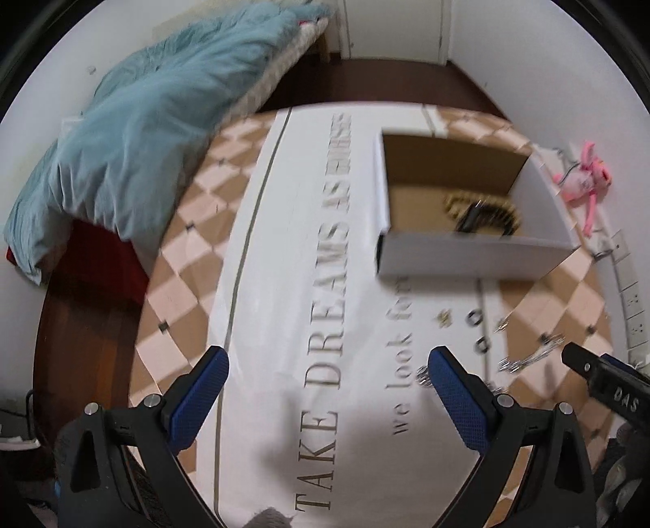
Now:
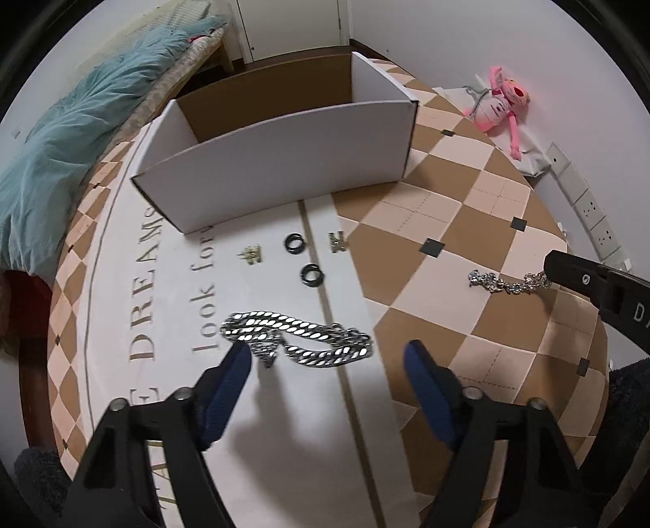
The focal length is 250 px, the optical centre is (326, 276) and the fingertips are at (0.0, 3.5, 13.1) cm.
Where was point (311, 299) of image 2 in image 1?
[479, 361]
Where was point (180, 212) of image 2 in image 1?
[393, 263]
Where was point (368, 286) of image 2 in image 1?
[511, 360]
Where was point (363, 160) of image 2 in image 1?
[529, 268]
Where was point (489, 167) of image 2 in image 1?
[585, 279]
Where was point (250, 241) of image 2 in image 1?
[442, 304]
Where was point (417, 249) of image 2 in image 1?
[538, 338]
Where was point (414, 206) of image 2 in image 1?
[542, 304]
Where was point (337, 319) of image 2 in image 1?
[491, 378]
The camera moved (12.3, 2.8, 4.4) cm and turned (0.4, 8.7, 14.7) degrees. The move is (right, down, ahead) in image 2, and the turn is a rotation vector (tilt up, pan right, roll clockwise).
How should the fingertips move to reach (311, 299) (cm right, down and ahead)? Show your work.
Match in image 1: (479, 361)
Lens distortion: too large to triangulate
Depth ≈ 14.5 cm
Right of the camera = (x - centre x) × depth / focal length = (311 - 326) × 14.5 / 250 = -0.9 cm
Down from the camera = (y - centre y) × depth / focal length = (299 - 276) × 14.5 / 250 = 1.3 cm
Offset = (right, down, depth) - fingertips = (-0.9, 1.3, 14.5) - (0.0, 3.5, 13.1) = (-0.9, -2.2, 1.4) cm
Between the fingers? no
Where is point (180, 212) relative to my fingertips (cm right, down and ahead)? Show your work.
Match in image 1: (393, 263)
Lens distortion: too large to triangulate
Depth ≈ 15.1 cm
Right of the camera ≈ -10.4 cm
Down from the camera ≈ -4.5 cm
Offset = (right, down, depth) - fingertips = (-10.4, -4.5, 15.1) - (0.0, 3.5, 13.1) = (-10.4, -8.0, 2.0) cm
Between the fingers? no
